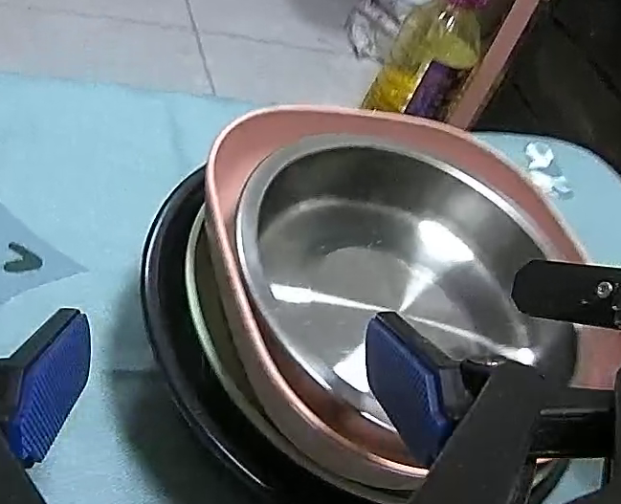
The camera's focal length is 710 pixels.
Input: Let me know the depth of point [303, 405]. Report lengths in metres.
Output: Point [303, 405] sits about 0.176 metres away.
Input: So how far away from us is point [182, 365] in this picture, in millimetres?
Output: Depth: 199 millimetres.
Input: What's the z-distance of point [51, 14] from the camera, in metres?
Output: It's 1.250 metres away.
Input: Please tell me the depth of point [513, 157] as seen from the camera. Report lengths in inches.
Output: It's about 18.0 inches away.
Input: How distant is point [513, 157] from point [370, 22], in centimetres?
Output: Estimated: 116.0 centimetres.
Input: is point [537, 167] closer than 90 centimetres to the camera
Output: Yes
